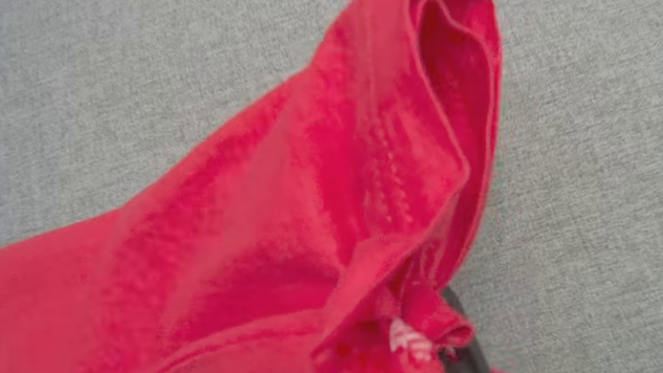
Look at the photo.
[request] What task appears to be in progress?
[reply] Handling a red cloth item
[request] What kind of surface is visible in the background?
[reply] A grey, textured, fabric-like surface
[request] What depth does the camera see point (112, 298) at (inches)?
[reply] Approximately 6.6 inches.
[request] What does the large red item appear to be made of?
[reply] Woven or knitted fabric
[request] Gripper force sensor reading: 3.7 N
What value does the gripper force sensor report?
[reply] The gripper force sensor reports 3.7 N.
